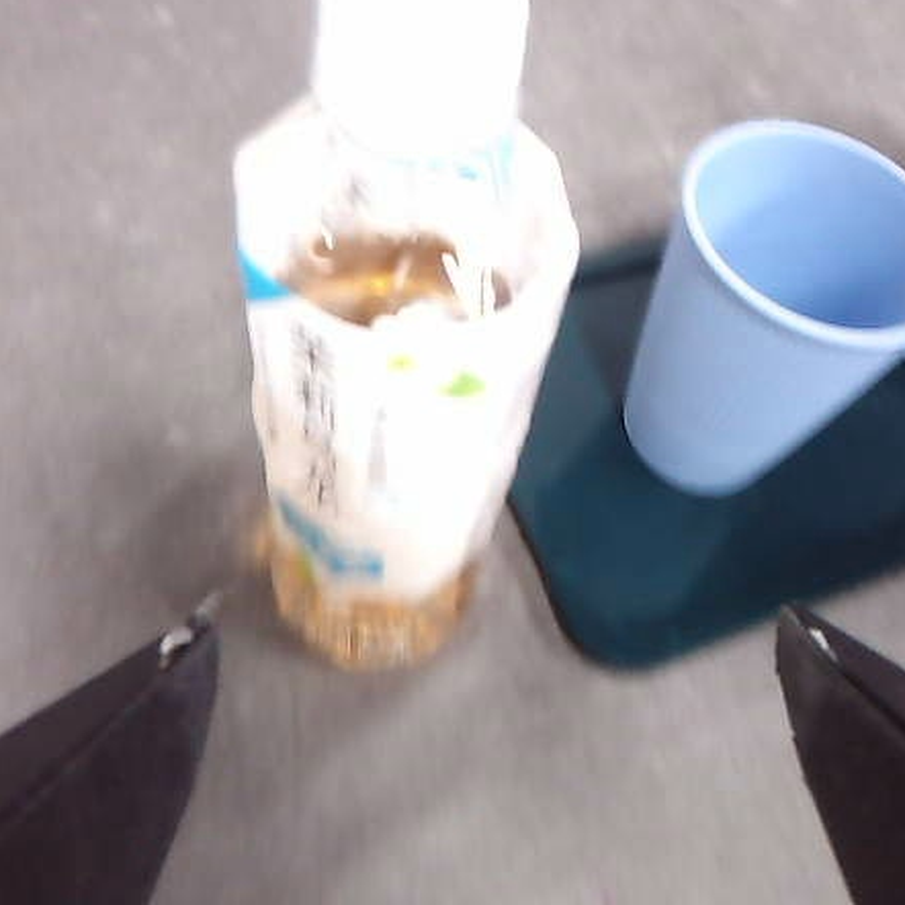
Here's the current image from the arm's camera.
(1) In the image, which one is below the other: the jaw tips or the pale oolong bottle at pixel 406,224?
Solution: The jaw tips appear below the pale oolong bottle at pixel 406,224 in the image.
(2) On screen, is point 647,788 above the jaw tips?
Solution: No.
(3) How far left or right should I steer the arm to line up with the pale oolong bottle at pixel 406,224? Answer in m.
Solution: I'd say 0.016 m to the left.
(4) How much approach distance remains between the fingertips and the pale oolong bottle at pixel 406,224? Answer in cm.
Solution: Around 4.8 cm forward.
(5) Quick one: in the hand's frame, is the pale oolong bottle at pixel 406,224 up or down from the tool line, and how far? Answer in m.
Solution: You'd move 0.047 m up.
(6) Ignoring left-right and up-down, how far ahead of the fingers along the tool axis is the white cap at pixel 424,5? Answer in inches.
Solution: 1.7 in forward.
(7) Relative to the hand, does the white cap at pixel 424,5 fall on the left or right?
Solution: Left, no doubt.
